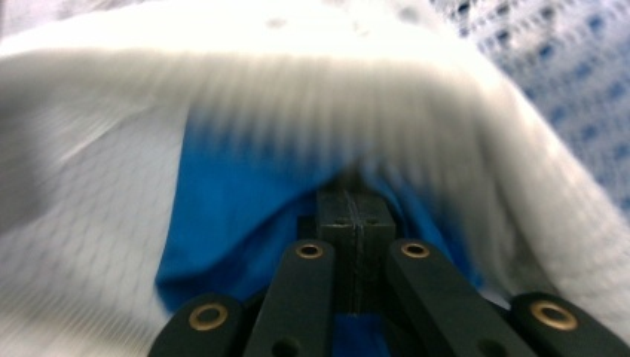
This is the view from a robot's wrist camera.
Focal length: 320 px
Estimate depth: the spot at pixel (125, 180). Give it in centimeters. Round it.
around 13 centimeters

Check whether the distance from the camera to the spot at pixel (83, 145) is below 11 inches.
yes

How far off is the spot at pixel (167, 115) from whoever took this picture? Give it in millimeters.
around 127 millimeters

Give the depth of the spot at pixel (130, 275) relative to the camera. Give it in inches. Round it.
around 5 inches

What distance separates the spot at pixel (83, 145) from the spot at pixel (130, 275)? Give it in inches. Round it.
around 2 inches

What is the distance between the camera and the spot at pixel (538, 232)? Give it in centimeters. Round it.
around 9 centimeters

